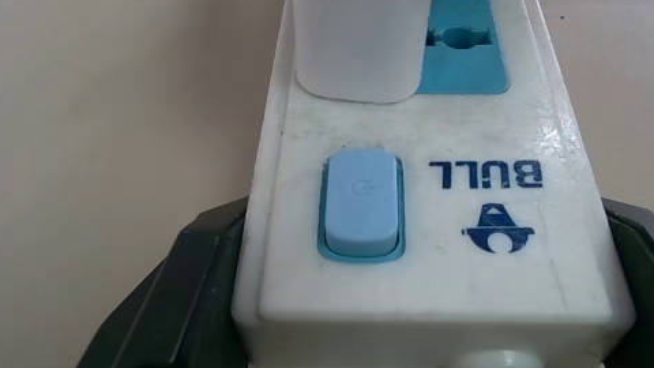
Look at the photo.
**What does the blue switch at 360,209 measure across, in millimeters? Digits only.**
12

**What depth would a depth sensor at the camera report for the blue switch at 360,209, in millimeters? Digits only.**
84

